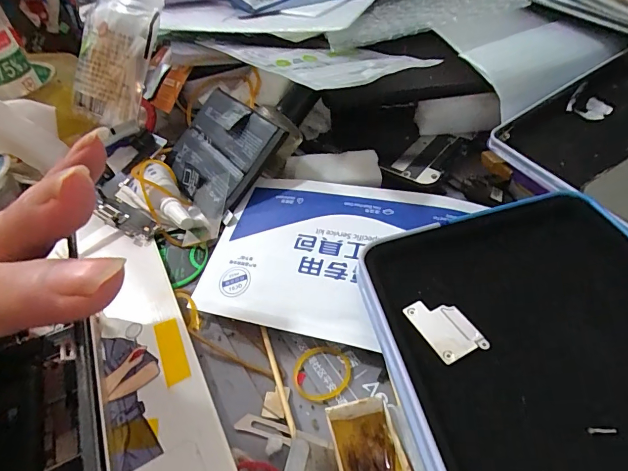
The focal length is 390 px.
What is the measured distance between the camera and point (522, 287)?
0.482 ft

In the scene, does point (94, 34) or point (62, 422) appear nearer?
point (62, 422)

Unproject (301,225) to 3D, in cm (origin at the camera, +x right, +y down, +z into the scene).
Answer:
(-0.6, -0.5, 19.2)

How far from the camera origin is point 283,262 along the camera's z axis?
183 millimetres

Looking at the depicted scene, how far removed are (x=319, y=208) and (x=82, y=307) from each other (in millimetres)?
126

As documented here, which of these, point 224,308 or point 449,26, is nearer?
point 224,308

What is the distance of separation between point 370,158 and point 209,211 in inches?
3.69

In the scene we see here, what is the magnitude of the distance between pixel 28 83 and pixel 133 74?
0.087m

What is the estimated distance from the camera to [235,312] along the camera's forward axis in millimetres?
173

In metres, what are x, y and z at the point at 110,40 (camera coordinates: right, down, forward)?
(-0.134, -0.128, 0.259)

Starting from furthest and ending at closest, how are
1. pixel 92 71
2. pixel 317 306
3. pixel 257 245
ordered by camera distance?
pixel 92 71
pixel 257 245
pixel 317 306

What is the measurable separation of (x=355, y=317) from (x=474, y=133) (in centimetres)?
14.6

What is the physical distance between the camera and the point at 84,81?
26.9 cm

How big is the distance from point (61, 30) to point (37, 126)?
0.572 ft

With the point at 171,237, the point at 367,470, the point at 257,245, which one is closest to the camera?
the point at 367,470

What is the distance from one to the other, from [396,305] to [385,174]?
0.294 feet

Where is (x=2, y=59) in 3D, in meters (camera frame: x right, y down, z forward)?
(-0.207, -0.116, 0.260)

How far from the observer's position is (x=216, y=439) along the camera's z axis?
0.138m

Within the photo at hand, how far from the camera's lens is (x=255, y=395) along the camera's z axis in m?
0.156

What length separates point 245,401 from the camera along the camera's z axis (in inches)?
6.09

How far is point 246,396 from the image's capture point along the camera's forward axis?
0.156 meters

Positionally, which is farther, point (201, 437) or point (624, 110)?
point (624, 110)

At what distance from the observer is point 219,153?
22.8 centimetres
